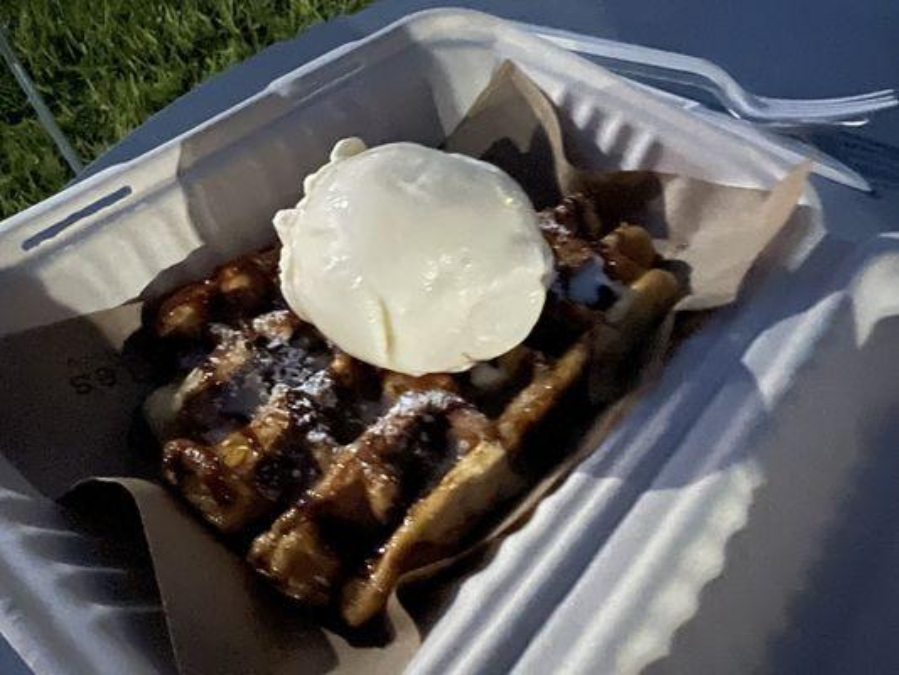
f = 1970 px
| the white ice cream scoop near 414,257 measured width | 7cm |
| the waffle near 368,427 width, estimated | 9cm |
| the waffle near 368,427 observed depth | 52cm |
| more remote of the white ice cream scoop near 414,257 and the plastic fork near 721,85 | The plastic fork |
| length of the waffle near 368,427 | 14cm |
